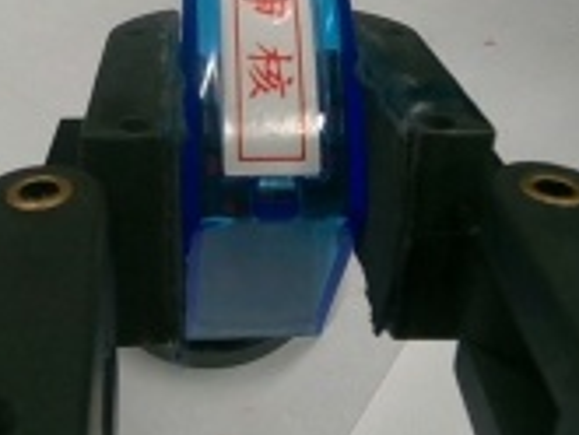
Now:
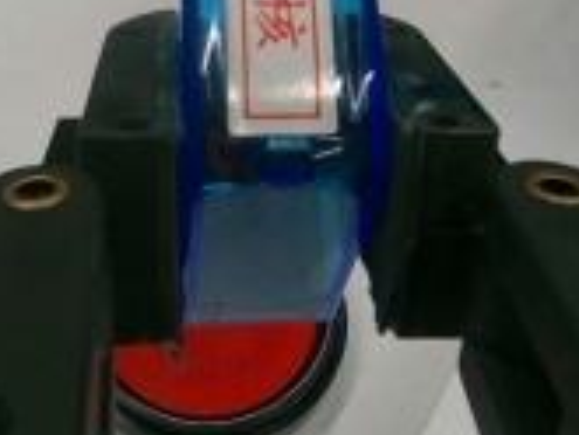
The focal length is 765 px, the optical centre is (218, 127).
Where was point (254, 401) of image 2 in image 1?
hidden
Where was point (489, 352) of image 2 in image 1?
on the gripper
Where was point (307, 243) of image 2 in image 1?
on the gripper
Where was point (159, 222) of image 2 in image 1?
on the gripper
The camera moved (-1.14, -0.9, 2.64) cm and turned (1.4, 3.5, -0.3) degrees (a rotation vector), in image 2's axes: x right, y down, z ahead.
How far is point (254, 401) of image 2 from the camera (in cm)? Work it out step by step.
In image 1: hidden, so can't triangulate
Estimated depth ≈ 17.7 cm
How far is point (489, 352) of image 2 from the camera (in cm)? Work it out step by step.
In image 1: it moves with the camera, so can't triangulate
Estimated depth ≈ 8.1 cm
